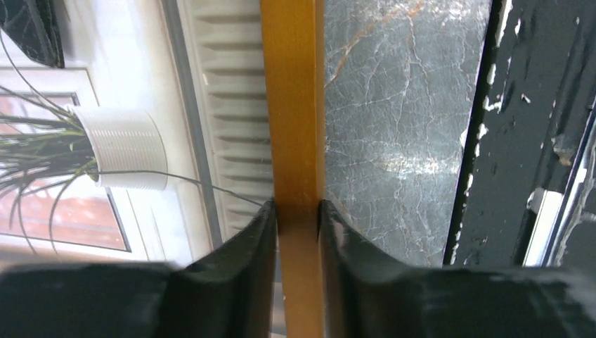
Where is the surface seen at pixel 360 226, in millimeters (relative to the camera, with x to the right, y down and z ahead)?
(42, 41, 221)

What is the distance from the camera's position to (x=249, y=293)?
6.9cm

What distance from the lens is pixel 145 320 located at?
1.24 inches

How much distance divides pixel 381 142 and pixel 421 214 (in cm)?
5.9

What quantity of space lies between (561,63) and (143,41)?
0.24 meters

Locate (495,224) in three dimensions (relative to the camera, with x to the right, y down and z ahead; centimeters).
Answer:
(13.2, 3.7, 20.6)

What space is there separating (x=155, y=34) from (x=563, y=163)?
256 millimetres

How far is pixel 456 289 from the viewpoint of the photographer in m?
0.03

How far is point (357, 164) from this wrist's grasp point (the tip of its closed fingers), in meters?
0.07

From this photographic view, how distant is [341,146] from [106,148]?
6.40 inches

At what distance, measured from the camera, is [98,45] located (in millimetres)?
181

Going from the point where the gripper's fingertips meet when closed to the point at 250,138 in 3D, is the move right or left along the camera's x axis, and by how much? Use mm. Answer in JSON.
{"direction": "left", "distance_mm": 31}

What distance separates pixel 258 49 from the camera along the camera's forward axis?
0.17 meters

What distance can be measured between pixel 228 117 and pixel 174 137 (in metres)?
0.04

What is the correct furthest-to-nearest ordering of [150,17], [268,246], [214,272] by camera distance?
[150,17], [268,246], [214,272]

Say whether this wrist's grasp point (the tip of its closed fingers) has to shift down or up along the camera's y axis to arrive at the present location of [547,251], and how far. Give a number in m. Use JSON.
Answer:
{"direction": "down", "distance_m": 0.037}

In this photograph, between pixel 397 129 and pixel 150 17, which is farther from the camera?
pixel 397 129

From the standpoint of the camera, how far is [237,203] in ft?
0.70

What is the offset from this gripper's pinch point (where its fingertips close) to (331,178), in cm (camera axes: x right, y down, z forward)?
(2.2, -1.3, 6.3)

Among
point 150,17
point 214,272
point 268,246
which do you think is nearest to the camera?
point 214,272

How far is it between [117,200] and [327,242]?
190 millimetres

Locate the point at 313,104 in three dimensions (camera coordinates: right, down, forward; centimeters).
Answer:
(0.4, -2.5, 11.8)

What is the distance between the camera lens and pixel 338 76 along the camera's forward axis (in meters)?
0.19

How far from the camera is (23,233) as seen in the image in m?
0.25

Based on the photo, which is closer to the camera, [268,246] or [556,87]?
[268,246]

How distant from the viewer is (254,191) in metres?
0.21

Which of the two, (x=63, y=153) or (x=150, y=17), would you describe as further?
(x=63, y=153)
